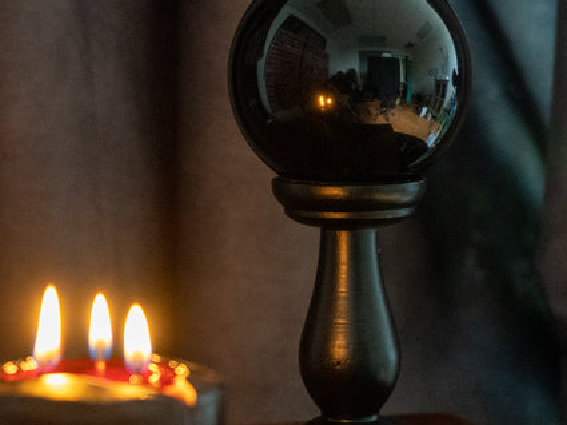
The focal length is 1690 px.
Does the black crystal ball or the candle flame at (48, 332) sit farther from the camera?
black crystal ball

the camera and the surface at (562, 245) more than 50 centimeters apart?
Yes.

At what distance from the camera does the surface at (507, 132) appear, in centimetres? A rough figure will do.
101

